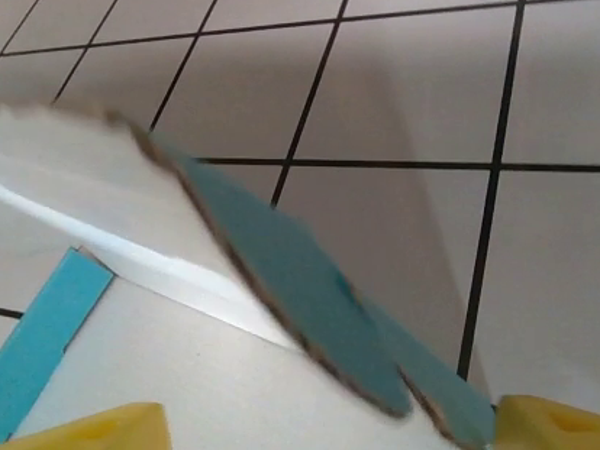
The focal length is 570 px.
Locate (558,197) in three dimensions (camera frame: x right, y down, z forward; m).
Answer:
(0.101, -0.011, 0.221)

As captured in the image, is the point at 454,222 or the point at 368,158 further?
the point at 368,158

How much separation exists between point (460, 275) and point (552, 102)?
91 millimetres

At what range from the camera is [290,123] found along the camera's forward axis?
11.71 inches

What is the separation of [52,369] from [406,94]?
21.3cm

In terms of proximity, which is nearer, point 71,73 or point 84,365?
point 84,365

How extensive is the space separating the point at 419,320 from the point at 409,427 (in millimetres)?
40

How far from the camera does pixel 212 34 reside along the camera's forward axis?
36.6 centimetres

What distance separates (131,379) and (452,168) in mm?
168

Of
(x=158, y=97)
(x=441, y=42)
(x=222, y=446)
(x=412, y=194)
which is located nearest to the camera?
(x=222, y=446)

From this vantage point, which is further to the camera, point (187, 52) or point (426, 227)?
point (187, 52)

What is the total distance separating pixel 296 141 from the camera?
0.29m

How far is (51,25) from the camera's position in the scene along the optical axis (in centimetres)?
45.6

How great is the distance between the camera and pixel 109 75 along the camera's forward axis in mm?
386

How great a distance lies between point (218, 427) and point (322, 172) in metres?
0.12

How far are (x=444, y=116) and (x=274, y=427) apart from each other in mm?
155

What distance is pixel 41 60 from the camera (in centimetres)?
43.4

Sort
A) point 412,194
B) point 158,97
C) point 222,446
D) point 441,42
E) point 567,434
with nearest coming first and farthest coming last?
point 567,434, point 222,446, point 412,194, point 441,42, point 158,97

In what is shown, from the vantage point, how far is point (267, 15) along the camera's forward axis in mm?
355

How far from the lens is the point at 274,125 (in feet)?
0.99

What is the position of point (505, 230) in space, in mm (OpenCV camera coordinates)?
(81, 2, 222)

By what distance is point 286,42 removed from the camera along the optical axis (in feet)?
1.09

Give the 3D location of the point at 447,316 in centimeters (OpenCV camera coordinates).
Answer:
(5.5, 3.4, 21.4)
